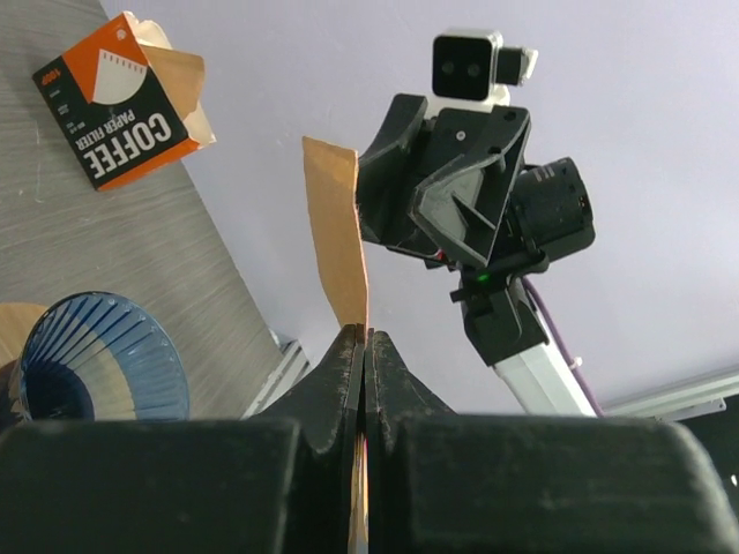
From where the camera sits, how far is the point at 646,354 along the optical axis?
776 mm

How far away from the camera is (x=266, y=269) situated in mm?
811

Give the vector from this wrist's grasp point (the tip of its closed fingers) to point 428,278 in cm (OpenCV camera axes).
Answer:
(9.7, -1.6, 64.0)

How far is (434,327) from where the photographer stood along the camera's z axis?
0.813 meters

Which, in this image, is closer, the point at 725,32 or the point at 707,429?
the point at 725,32

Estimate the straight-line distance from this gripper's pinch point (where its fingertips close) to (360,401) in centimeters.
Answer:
5.8

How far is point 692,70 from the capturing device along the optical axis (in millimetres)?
652

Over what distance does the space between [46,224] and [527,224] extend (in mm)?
433

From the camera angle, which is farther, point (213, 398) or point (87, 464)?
point (213, 398)

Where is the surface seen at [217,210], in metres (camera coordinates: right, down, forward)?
(-0.233, -0.102, 0.765)

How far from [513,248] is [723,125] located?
492 millimetres

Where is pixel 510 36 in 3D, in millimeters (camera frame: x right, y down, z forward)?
(191, -324, 671)

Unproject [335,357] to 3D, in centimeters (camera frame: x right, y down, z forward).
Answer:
(-0.8, 1.8, 11.4)

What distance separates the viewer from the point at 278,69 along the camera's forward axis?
2.378 ft

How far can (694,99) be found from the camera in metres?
0.662

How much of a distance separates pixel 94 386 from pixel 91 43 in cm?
38.8

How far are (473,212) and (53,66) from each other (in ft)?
1.580

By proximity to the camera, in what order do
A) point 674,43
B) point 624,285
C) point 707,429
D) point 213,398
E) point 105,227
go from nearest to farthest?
1. point 105,227
2. point 213,398
3. point 674,43
4. point 624,285
5. point 707,429

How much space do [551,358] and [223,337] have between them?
0.428m

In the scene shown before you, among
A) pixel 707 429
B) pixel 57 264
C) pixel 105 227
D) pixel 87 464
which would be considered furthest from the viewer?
pixel 707 429

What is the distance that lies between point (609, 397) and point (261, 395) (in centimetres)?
55.2

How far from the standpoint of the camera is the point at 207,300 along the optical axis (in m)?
0.661

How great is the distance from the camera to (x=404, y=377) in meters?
0.100

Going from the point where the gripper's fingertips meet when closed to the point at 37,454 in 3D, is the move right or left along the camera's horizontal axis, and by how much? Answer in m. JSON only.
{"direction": "left", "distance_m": 0.019}

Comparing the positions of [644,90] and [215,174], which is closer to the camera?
[644,90]

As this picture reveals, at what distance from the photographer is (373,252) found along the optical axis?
2.579 ft

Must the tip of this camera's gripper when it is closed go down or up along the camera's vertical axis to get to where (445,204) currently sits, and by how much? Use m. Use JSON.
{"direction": "up", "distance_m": 0.055}
